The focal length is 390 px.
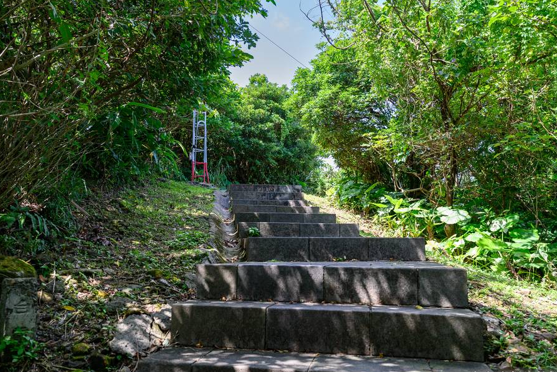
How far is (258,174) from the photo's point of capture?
37.5 ft

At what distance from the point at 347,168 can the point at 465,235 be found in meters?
3.45

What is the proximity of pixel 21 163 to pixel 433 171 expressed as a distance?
4516 millimetres

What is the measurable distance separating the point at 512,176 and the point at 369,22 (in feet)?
8.55

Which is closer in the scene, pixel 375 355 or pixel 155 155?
pixel 375 355

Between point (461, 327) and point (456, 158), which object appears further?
point (456, 158)

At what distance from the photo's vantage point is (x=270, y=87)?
13.3 metres

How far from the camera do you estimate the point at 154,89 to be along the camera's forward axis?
387 centimetres

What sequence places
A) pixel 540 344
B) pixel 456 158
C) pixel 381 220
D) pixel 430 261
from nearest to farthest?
1. pixel 540 344
2. pixel 430 261
3. pixel 456 158
4. pixel 381 220

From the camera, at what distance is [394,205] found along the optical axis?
5521 mm

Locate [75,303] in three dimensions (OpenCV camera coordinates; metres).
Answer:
(-1.34, 0.78, 2.55)

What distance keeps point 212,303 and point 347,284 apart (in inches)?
37.0

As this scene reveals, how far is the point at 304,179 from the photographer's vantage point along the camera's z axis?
12.4 metres

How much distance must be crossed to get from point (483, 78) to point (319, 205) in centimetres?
340

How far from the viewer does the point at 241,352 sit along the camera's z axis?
2.33 metres

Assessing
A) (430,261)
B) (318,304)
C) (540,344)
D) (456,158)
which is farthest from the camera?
(456,158)

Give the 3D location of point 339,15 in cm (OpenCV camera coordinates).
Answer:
(81, -228, 511)

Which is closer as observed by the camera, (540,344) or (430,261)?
(540,344)

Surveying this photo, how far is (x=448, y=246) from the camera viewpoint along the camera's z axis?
14.1ft

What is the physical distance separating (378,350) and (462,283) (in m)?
0.74

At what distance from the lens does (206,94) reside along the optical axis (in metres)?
4.09

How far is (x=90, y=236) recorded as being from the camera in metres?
3.53

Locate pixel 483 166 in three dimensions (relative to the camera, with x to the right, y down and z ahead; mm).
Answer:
(2426, -229, 4611)
